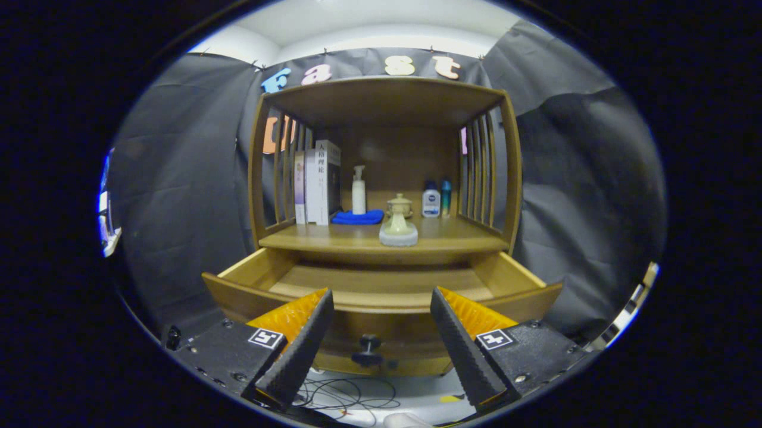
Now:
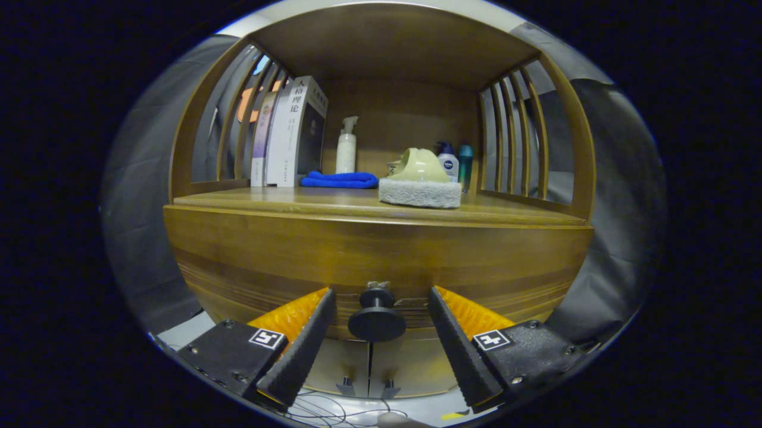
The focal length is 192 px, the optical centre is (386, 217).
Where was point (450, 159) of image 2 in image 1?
[433, 193]
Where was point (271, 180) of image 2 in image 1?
[311, 219]
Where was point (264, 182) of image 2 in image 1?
[306, 221]
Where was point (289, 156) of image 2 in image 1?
[323, 204]
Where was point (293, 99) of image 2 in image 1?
[318, 161]
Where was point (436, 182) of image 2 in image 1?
[404, 235]
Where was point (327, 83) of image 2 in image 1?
[337, 133]
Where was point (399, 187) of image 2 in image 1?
[387, 238]
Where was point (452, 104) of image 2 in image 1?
[436, 146]
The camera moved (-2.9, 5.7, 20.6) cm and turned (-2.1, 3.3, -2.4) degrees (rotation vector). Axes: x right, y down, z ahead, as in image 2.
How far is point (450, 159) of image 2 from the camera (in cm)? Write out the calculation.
Same point in image 1: (433, 193)
Lens distortion: too large to triangulate
Estimated depth ≈ 42.9 cm
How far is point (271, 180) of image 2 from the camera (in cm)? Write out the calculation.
Same point in image 1: (311, 219)
Lens distortion: too large to triangulate
Estimated depth ≈ 30.8 cm
